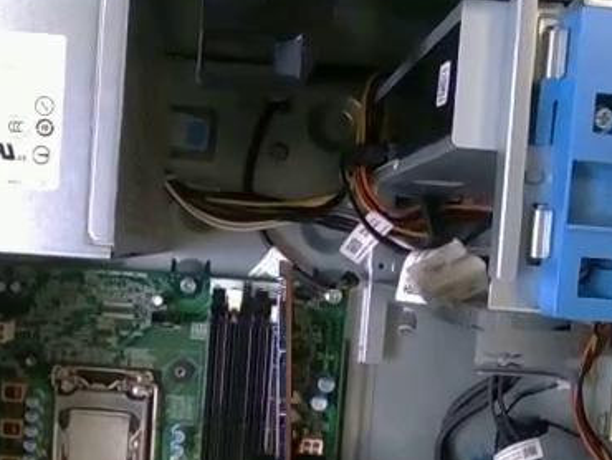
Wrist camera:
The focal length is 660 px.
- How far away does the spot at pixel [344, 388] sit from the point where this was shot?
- It's roughly 33.9 cm from the lens.
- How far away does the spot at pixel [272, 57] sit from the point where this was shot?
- It's roughly 19.0 cm from the lens.
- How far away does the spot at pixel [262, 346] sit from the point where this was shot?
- It's roughly 31.8 cm from the lens.
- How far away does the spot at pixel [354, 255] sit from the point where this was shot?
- It's roughly 30.9 cm from the lens.
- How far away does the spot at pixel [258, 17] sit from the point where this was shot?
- It's roughly 18.5 cm from the lens.
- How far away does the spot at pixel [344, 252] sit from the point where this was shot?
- It's roughly 30.8 cm from the lens.
